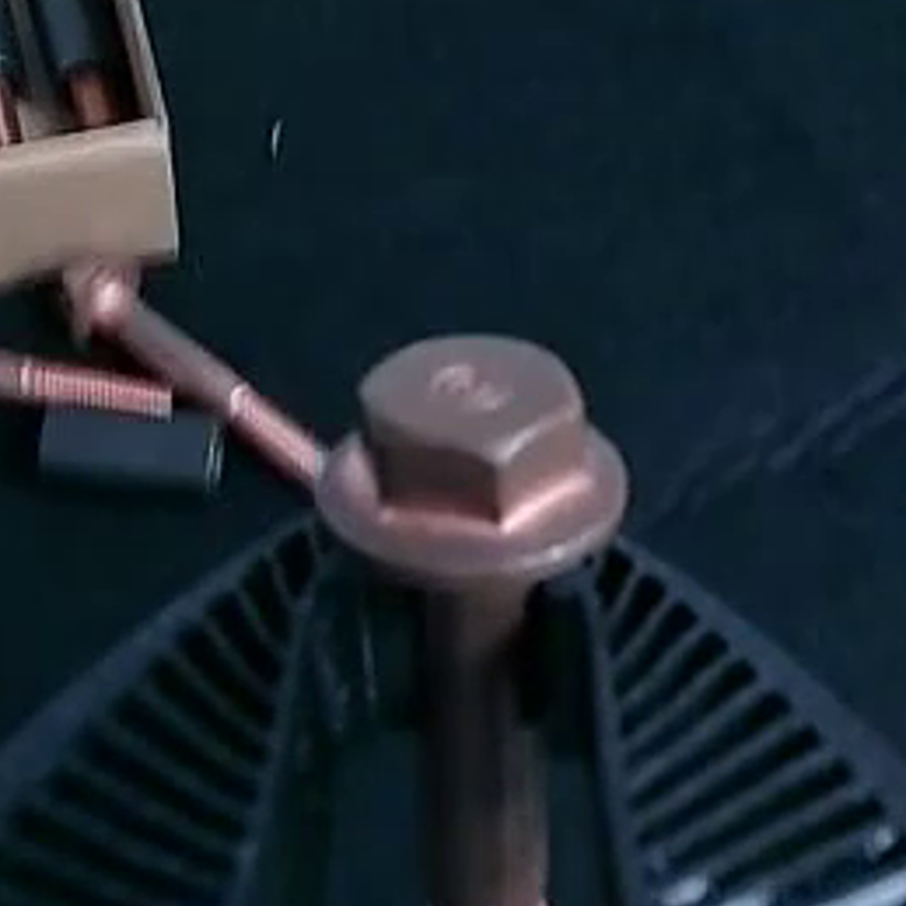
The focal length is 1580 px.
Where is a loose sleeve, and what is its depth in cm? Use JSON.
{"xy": [131, 453], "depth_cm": 30.8}
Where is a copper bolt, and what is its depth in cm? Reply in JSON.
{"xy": [477, 453], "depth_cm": 11.1}
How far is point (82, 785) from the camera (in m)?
0.10
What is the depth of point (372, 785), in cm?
29.4
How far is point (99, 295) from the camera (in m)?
0.32
